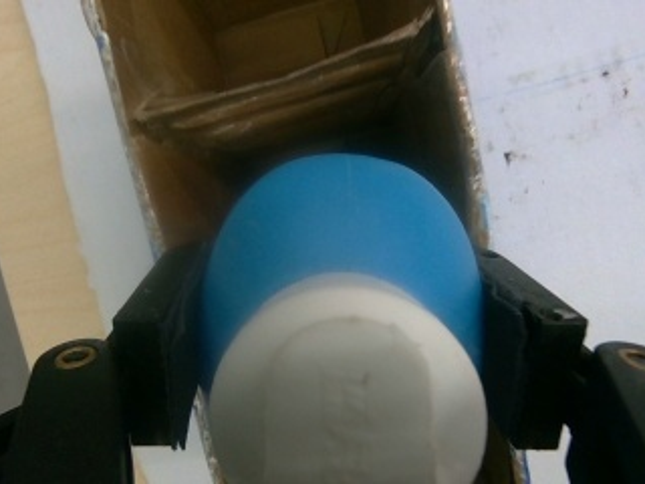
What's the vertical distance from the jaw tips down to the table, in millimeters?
about 198 mm
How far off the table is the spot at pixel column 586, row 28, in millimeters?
about 0 mm
